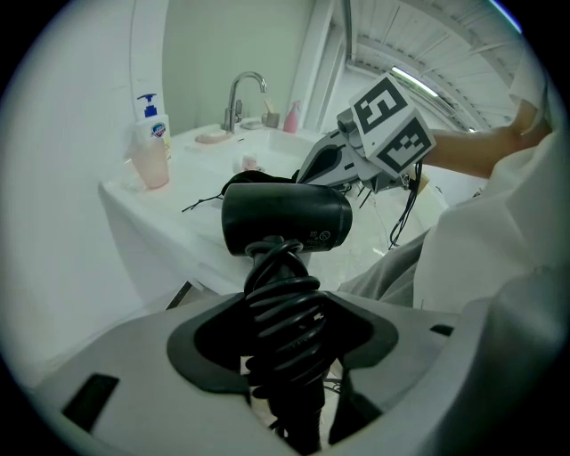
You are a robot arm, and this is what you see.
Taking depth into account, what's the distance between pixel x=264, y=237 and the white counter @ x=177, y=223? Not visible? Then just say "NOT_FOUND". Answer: approx. 16.8 centimetres
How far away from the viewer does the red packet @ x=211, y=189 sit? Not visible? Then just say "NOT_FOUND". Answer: NOT_FOUND
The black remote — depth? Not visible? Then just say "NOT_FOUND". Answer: NOT_FOUND
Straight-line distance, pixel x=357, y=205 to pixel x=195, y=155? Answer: approx. 200.3 centimetres
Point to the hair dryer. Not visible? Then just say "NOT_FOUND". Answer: x=286, y=219
